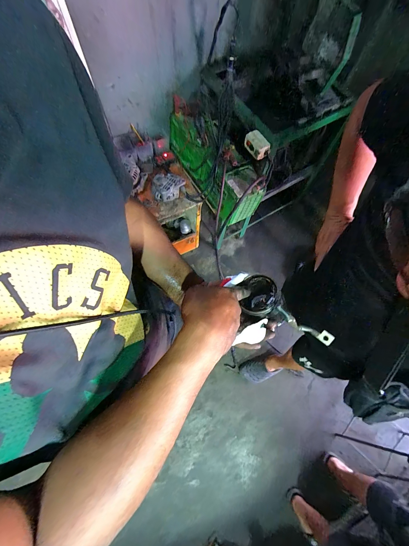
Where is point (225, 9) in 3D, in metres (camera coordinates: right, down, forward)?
(0.077, -0.971, 0.873)

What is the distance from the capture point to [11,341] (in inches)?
7.58

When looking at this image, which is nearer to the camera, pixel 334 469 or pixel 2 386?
pixel 2 386

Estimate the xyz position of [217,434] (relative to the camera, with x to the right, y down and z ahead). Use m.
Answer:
(0.073, 0.877, 1.278)

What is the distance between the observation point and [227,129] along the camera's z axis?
1.201m

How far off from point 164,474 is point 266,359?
2.557 feet

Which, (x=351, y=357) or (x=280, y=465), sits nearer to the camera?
(x=351, y=357)

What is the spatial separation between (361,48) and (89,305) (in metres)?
1.225

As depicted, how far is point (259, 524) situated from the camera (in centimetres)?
113.1

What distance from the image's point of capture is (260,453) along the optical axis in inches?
48.96

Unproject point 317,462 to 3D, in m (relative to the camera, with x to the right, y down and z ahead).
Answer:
(0.593, 0.992, 1.227)

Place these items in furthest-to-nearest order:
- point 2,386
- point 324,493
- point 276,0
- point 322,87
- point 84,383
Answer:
1. point 324,493
2. point 322,87
3. point 276,0
4. point 84,383
5. point 2,386

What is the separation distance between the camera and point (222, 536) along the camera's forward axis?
1129 millimetres

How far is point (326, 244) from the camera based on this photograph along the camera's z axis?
643mm

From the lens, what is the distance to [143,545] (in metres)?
1.152

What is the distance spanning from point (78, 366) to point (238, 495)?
140.1cm

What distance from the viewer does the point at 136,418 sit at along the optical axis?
0.781 ft

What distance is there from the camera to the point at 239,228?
1625mm

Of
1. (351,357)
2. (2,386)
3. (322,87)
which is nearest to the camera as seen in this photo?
(2,386)

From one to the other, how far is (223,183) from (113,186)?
94.9cm

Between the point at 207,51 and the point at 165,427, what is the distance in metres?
1.345

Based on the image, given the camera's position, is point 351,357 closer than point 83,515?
No
